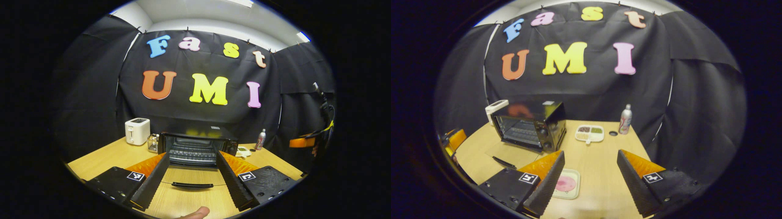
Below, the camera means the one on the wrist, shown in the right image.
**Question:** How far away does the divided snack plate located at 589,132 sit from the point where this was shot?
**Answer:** 24.3 inches, roughly.

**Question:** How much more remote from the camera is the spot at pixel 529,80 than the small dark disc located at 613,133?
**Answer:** Around 6.3 inches, I think.

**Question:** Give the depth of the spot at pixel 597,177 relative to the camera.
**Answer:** Maybe 12.5 inches.

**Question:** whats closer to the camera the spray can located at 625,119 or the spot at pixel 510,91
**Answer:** The spray can located at 625,119 is nearer the lens.

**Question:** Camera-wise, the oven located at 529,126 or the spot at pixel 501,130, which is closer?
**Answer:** Going with the spot at pixel 501,130.

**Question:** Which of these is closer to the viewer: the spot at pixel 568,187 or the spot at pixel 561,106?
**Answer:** Looks like the spot at pixel 568,187.

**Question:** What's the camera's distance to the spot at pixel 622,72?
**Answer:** Depth: 29.3 inches.

